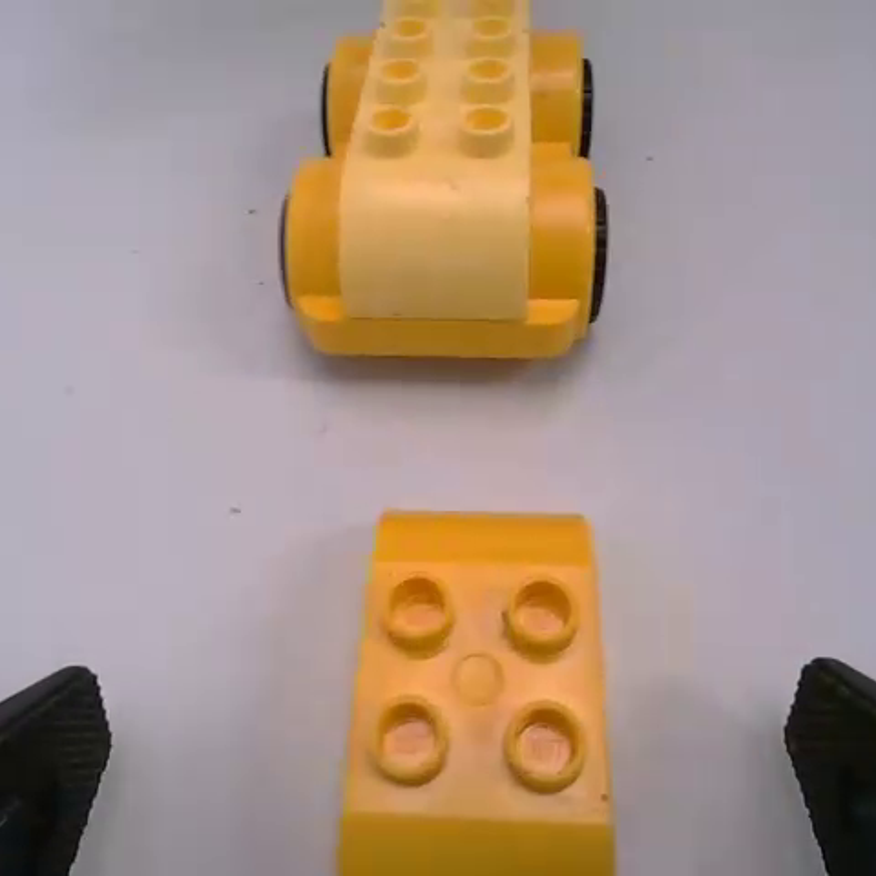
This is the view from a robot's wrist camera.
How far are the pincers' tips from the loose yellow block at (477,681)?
approx 8 millimetres
